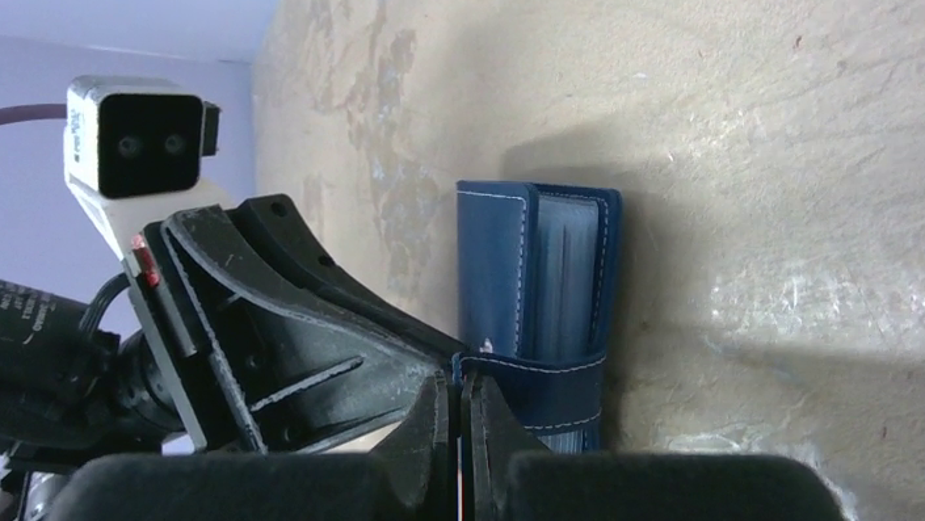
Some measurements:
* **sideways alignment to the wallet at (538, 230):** right by 0.022 meters
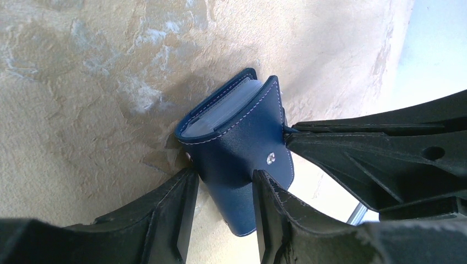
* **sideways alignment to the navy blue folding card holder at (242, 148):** right by 0.011 meters
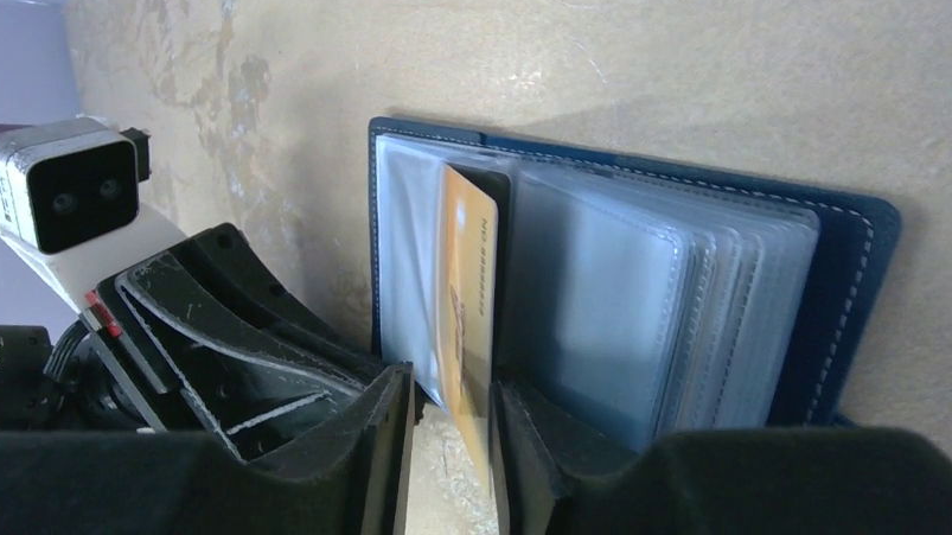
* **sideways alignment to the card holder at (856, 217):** right by 0.077 meters
